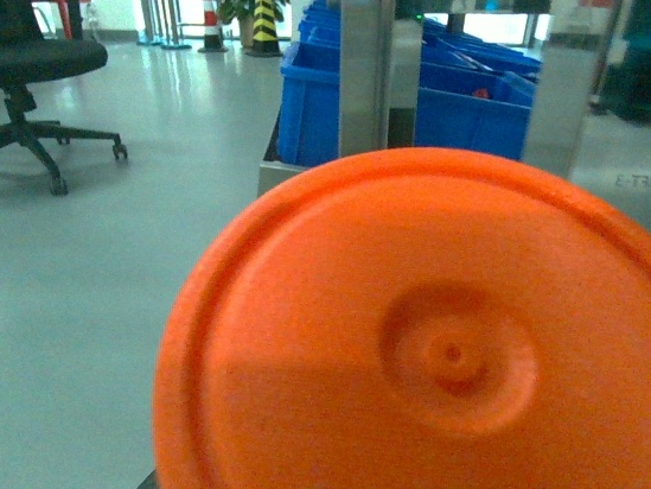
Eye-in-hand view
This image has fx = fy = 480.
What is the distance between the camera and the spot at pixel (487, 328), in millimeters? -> 77
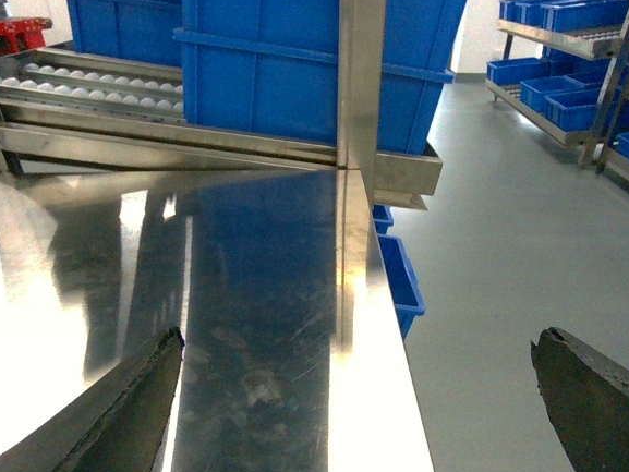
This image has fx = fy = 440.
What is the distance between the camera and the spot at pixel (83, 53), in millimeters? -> 1151
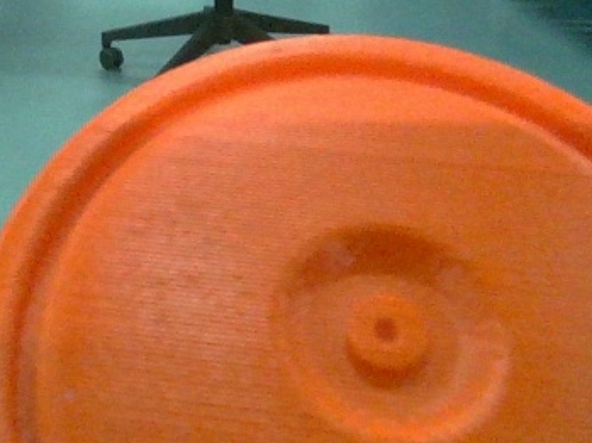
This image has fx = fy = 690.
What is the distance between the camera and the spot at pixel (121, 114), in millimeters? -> 86
